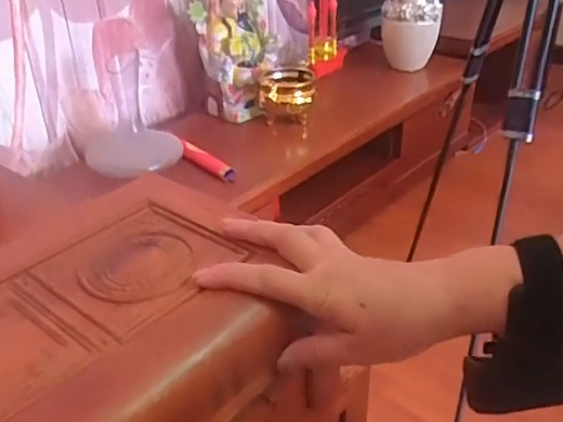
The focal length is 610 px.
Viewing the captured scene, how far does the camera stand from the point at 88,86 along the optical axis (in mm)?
1441

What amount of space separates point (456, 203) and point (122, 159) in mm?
1069

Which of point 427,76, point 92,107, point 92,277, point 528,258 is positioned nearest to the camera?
point 528,258

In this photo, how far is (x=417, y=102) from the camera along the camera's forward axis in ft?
5.874

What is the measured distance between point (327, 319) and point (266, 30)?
1.408 metres

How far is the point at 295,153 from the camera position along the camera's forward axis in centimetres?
153.5

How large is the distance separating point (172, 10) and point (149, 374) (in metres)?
1.373

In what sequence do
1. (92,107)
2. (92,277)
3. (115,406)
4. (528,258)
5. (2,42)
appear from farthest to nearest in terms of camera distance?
(92,107)
(2,42)
(92,277)
(528,258)
(115,406)

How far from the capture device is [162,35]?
1.579 m

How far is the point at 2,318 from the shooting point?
34.9cm

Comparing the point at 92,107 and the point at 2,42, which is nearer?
the point at 2,42

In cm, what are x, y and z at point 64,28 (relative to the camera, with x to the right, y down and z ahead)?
(-49.1, -41.2, 136.2)

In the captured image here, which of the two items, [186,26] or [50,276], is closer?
[50,276]

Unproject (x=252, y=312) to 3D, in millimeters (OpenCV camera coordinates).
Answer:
(-17, 61, 364)

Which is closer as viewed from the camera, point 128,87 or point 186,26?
point 128,87

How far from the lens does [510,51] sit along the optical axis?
230.9 centimetres

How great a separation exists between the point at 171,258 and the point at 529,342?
0.221m

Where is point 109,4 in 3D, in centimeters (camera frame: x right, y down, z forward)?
(-40.9, -49.1, 144.2)

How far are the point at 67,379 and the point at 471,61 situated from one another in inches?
39.39

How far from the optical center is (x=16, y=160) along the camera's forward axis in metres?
1.353

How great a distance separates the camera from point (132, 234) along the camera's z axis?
424 millimetres

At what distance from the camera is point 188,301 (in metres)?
0.361

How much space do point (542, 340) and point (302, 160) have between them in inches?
48.42
